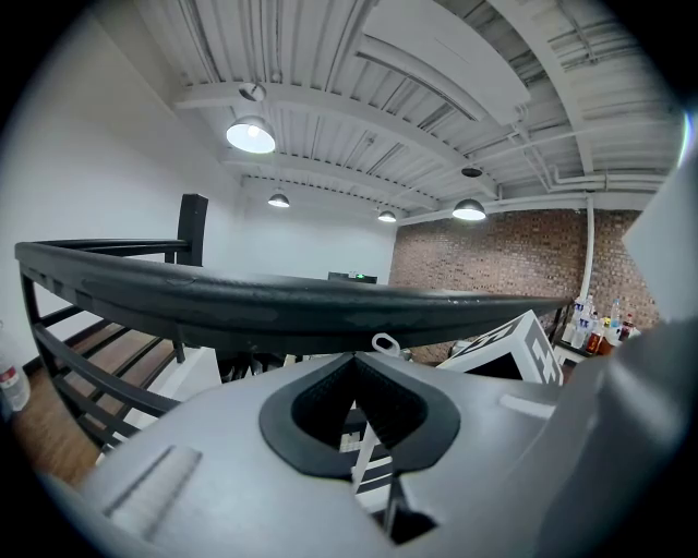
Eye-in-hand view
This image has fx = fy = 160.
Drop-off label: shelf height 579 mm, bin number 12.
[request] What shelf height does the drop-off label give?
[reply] 579 mm
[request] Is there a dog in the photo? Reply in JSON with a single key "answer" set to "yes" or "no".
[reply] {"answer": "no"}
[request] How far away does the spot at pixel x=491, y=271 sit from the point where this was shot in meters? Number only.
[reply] 2.74
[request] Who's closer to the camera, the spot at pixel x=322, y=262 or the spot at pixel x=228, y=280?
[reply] spot at pixel x=228, y=280
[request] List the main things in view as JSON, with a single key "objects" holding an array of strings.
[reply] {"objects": ["black railing", "hanging lamps", "brick wall", "white wall", "ceiling beams", "bottles", "gripper", "white object with black markings"]}
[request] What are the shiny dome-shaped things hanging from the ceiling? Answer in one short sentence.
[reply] They are pendant lamps.
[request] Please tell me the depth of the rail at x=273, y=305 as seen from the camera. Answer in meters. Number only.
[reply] 0.13
